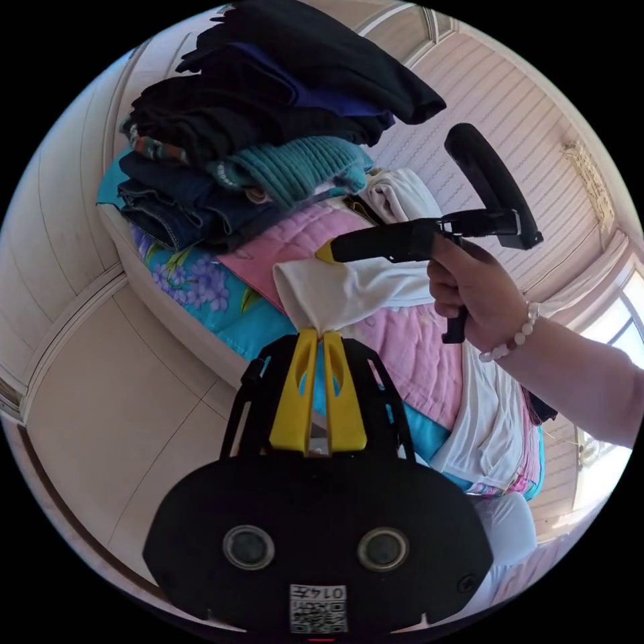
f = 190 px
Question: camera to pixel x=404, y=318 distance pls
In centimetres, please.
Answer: 32.7 centimetres

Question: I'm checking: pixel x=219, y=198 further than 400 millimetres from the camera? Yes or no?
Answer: no

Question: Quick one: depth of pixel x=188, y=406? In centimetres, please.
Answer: 59.8 centimetres

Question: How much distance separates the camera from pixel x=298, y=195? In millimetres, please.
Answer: 202 millimetres

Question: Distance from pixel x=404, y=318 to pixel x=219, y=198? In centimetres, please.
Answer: 34.7 centimetres

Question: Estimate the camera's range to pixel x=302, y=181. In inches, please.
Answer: 7.4 inches

